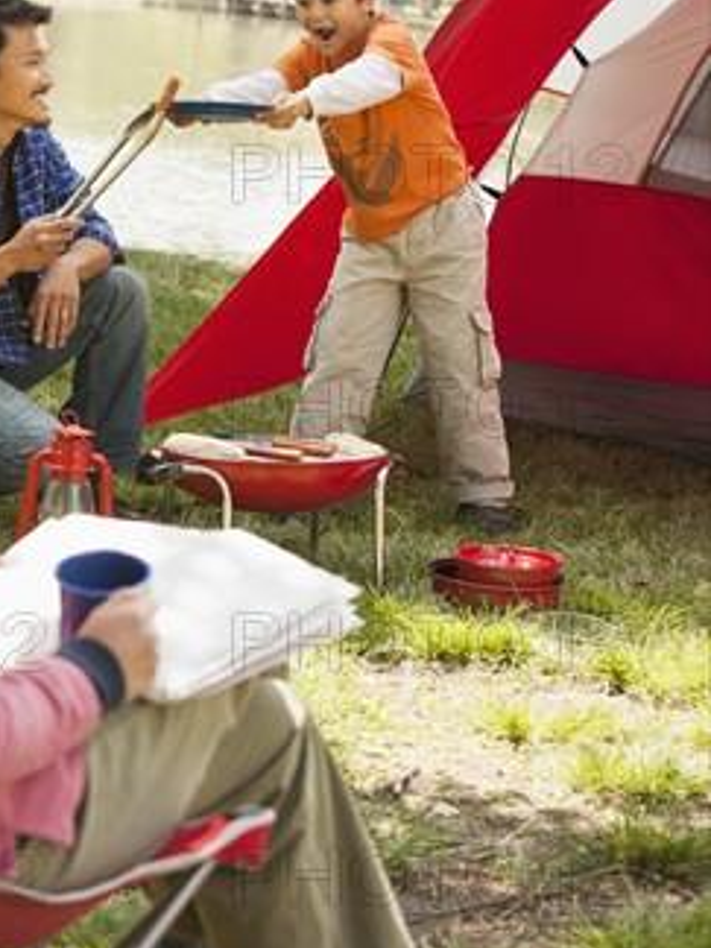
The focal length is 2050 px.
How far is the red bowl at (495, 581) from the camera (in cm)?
429.3
